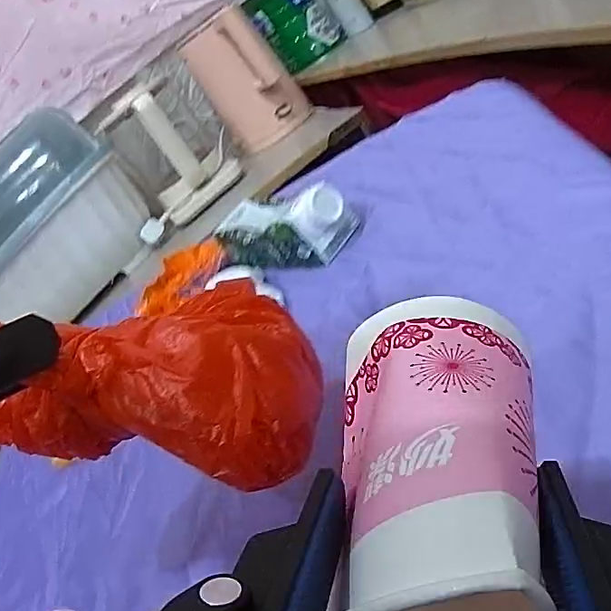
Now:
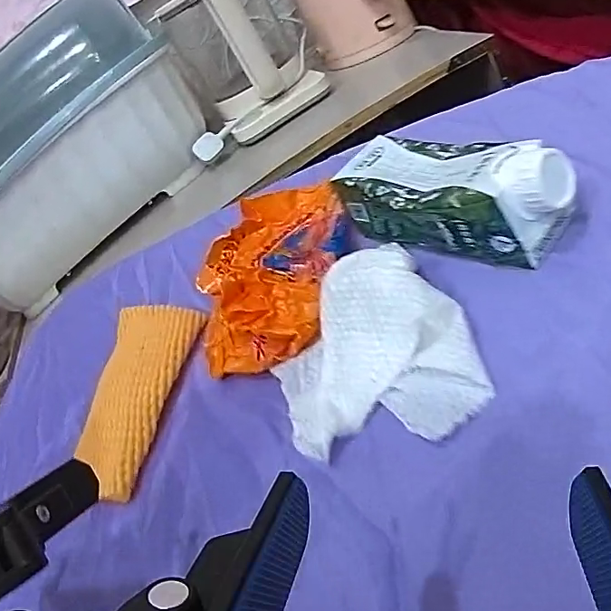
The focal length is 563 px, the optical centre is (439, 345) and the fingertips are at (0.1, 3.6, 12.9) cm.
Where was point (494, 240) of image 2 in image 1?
[298, 251]
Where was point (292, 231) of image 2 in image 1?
[197, 273]
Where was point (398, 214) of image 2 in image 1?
[250, 248]
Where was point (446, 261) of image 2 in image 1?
[281, 273]
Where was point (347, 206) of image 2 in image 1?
[226, 250]
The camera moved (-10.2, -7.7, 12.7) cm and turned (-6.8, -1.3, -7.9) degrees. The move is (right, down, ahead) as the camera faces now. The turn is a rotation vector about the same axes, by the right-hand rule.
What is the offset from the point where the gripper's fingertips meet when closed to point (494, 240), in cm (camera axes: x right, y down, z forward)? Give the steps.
Match in image 1: (298, 251)
Lens distortion: small
Corrected for the turn = (298, 251) rotated by (6.8, 1.3, 7.9) degrees = (327, 163)
Disparity in x = 327 - 494 = -167 px
Pixels from centre = 327 - 439 = -112 px
Depth = (focal length × move right - pixels from centre × move ahead) / disparity = (563 × (-10.2) - (-112) × 12.7) / (-167) = (-5742.6 - (-1422.4)) / (-167) = -4320.2 / (-167) = 25.9 cm
Right of the camera = (x - centre x) × depth / focal length = (494 - 439) × 25.9 / 563 = 2.5 cm
Down from the camera = (y - centre y) × depth / focal length = (240 - 345) × 25.9 / 563 = -4.8 cm
Offset = (right, down, depth) - fingertips = (2.5, -4.8, 25.9) - (0.1, 3.6, 12.9) = (2.4, -8.4, 13.0) cm
Would closing now pinch that exact spot? no
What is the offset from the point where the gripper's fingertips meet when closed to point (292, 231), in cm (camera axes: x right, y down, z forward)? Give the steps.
Match in image 1: (197, 273)
Lens distortion: too large to triangulate
Depth by eye ≈ 32.9 cm
Right of the camera ≈ -8.9 cm
Down from the camera ≈ -6.9 cm
Offset = (right, down, depth) - fingertips = (-8.9, -6.9, 32.9) - (0.1, 3.6, 12.9) = (-9.0, -10.5, 20.0) cm
Would closing now pinch that exact spot? no
